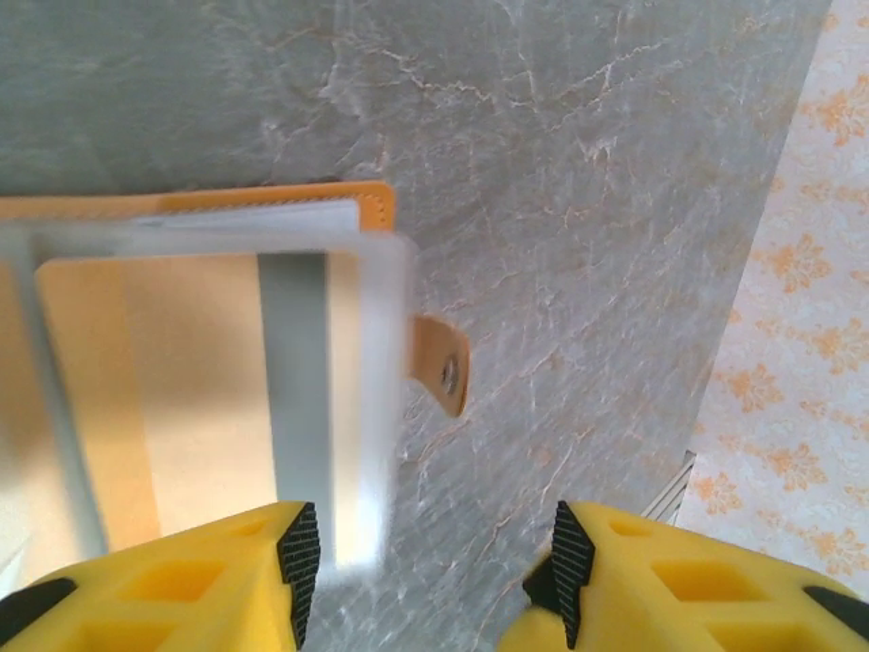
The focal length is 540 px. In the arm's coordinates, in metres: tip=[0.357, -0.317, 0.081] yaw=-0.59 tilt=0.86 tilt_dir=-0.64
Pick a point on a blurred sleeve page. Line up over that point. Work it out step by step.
Blurred sleeve page: at (340, 395)
Spot straight below the gripper: (257, 402)
Offset right in the image ≈ 0.025 m
Offset up in the image ≈ -0.012 m
Image right, in the arm's axes = (cos(yaw), sin(yaw)) = (cos(-0.59), sin(-0.59)) = (0.831, -0.556)
Image up, in the arm's axes = (-sin(yaw), cos(yaw)) = (0.556, 0.831)
Move = offset right × image right + offset up × image up = 0.025 × (0.831, -0.556) + (-0.012) × (0.556, 0.831) = (0.014, -0.024) m
Goal = tip + move = (0.357, -0.317) + (0.014, -0.024) = (0.371, -0.341) m
Length of the move = √(0.014² + (-0.024)²) = 0.028 m
Lined up before the move (within 0.02 m)? 0.028 ≥ 0.02, so no
